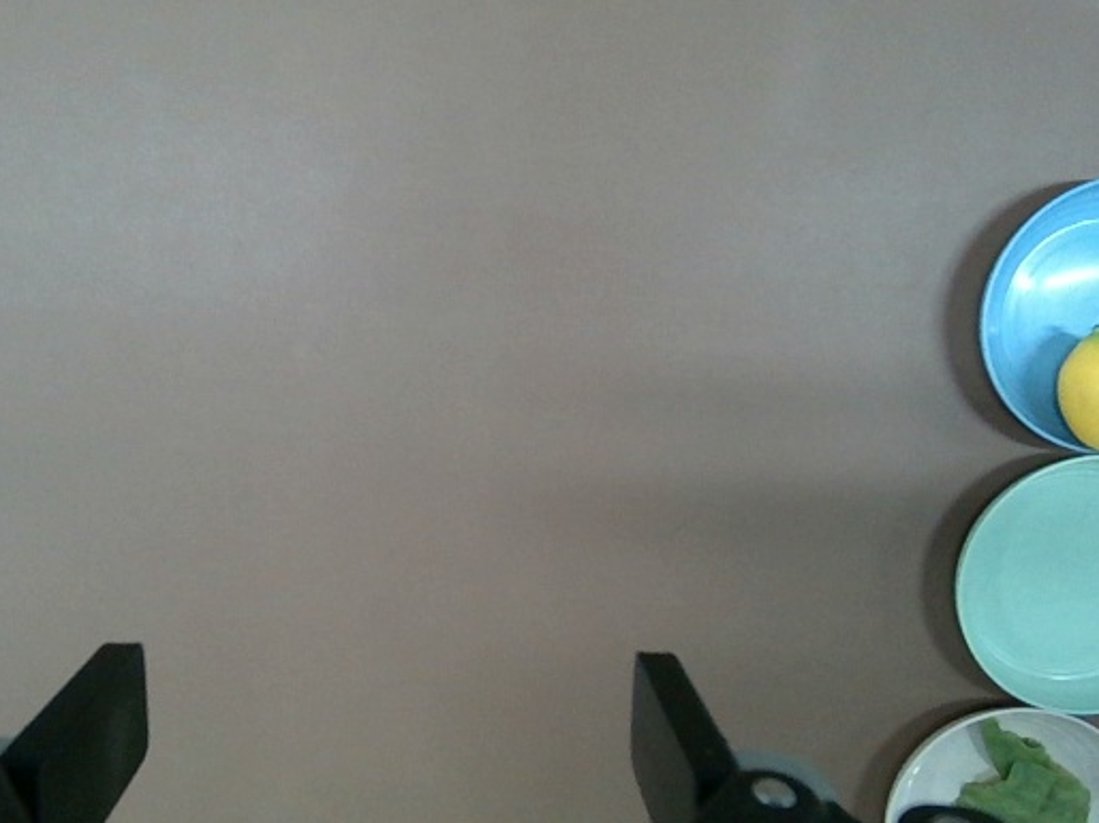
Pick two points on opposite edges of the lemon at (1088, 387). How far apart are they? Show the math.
Real span ≈ 7.5 cm
Opposite edges: (1088, 336), (1088, 443)
Span in the image = 443 − 336 = 107 px
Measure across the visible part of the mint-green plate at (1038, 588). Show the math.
Real span ≈ 18.0 cm
Opposite edges: (1038, 471), (1038, 706)
Span in the image = 706 − 471 = 235 px
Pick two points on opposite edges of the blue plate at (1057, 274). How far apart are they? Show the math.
Real span ≈ 16.9 cm
Opposite edges: (1049, 204), (1049, 441)
Span in the image = 441 − 204 = 237 px
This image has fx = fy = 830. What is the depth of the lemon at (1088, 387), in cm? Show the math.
Depth = focal length × real span / span in the image = 830 × 7.5 / 107 = 58.2 cm
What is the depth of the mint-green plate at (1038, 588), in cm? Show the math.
Depth = focal length × real span / span in the image = 830 × 18.0 / 235 = 63.6 cm
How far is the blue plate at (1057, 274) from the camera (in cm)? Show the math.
Depth = focal length × real span / span in the image = 830 × 16.9 / 237 = 59.2 cm
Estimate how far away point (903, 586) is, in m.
0.631
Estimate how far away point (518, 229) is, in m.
0.602
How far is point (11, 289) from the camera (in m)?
0.610
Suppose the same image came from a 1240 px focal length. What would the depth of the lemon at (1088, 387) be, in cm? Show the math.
Depth = focal length × real span / span in the image = 1240 × 7.5 / 107 = 86.9 cm
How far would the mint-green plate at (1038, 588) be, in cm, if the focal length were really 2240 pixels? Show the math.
Depth = focal length × real span / span in the image = 2240 × 18.0 / 235 = 171.6 cm
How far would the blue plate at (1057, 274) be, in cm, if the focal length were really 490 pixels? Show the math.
Depth = focal length × real span / span in the image = 490 × 16.9 / 237 = 34.9 cm
